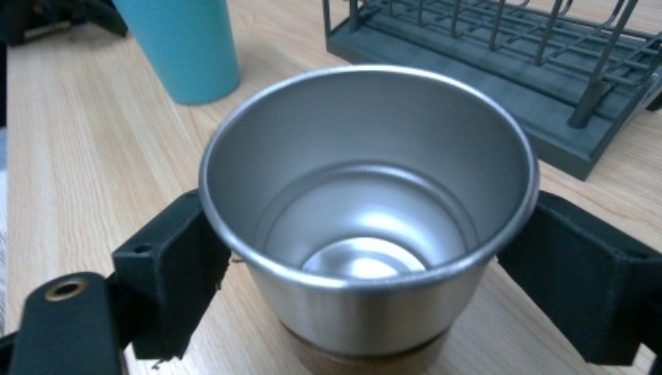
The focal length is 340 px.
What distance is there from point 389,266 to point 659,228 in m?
0.130

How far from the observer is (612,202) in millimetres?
168

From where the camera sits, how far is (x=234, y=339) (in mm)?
135

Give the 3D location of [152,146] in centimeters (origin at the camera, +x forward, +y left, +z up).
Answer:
(23.2, 12.2, 2.8)

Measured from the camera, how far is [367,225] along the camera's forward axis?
14.1 centimetres

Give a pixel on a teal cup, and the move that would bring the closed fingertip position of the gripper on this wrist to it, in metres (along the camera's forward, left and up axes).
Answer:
(188, 47), offset (0.119, 0.106, 0.102)

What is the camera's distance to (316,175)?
4.92 inches

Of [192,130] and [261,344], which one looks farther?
[192,130]

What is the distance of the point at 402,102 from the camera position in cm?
10.5

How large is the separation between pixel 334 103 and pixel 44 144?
0.250 metres

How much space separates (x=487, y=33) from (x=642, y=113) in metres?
0.110

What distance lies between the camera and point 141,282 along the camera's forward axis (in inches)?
2.41

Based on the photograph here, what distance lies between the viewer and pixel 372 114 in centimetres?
11.3

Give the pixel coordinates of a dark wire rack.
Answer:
(506, 71)

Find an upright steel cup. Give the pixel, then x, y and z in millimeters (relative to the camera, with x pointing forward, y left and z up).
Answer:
[367,194], at (134, -15, -3)

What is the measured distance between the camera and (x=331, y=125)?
11.5cm

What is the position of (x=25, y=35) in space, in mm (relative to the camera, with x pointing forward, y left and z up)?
(399, 360, 179)

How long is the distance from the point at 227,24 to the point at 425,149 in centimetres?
20.1

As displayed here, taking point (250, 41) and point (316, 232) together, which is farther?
point (250, 41)

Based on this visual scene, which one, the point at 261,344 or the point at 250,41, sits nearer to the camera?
the point at 261,344
